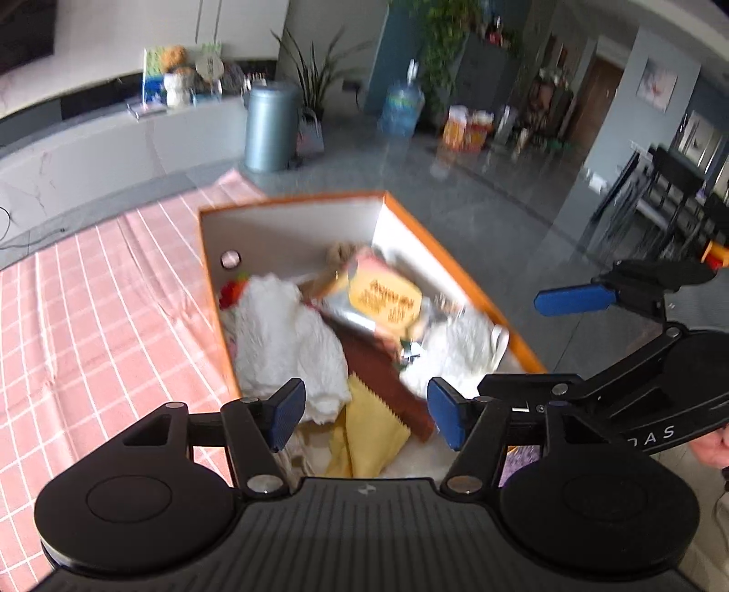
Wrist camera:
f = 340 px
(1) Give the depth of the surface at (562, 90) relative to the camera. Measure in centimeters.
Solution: 363
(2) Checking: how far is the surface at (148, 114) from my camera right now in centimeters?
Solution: 103
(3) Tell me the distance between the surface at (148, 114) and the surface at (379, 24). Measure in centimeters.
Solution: 157
